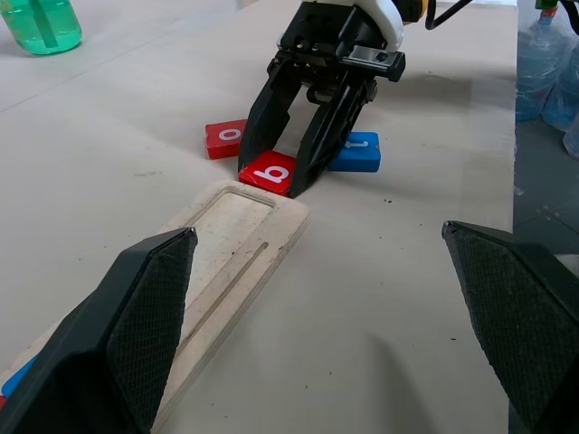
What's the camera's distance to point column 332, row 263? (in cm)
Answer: I'd estimate 16 cm.
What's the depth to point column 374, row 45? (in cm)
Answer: Maybe 20 cm.
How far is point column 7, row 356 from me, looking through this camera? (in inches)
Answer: Maybe 5 in.
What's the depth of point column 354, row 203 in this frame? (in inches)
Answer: I'd say 8 in.
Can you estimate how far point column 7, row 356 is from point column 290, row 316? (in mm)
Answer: It comes to 112 mm.
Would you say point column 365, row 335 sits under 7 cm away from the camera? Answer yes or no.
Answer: no
